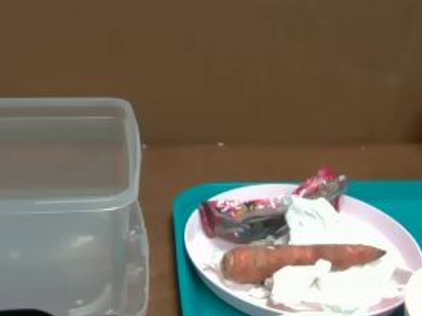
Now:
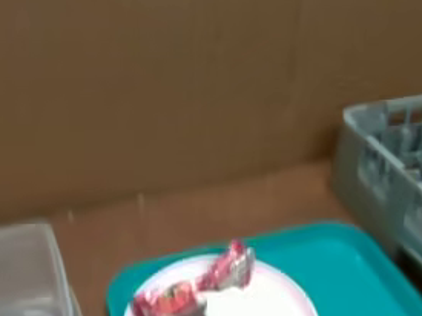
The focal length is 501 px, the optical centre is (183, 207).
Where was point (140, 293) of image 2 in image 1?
[212, 201]
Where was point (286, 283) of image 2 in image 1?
[382, 217]
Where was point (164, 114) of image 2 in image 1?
[263, 48]
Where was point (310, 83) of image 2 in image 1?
out of view
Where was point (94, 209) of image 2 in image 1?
[170, 145]
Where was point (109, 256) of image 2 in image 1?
[180, 180]
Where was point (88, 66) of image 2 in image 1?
out of view
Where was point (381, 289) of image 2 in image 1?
out of view
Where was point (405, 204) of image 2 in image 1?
out of view
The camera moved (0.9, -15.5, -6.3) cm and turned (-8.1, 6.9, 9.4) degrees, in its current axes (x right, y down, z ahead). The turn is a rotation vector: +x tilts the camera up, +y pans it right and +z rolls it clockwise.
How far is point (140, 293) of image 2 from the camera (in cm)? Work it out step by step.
Match in image 1: (212, 201)
Lens distortion: small
Corrected for the turn = (212, 201) rotated by (8.1, -6.9, -9.4) degrees = (144, 130)
Shift in y = 130 - 293 = -163 px
Pixels from centre = 130 - 207 = -77 px
Depth = (focal length · move down - pixels from centre · move ahead) / shift = (501 · (-15.5) - (-77) · (-6.3)) / (-163) = (-7765.5 - 485.1) / (-163) = -8250.6 / (-163) = 50.6 cm
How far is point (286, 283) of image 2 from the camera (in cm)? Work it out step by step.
Match in image 1: (382, 217)
Lens distortion: small
Corrected for the turn = (382, 217) rotated by (8.1, -6.9, -9.4) degrees = (310, 120)
Shift in y = 120 - 283 = -163 px
Pixels from centre = 120 - 207 = -87 px
Depth = (focal length · move down - pixels from centre · move ahead) / shift = (501 · (-15.5) - (-87) · (-6.3)) / (-163) = (-7765.5 - 548.1) / (-163) = -8313.6 / (-163) = 51.0 cm
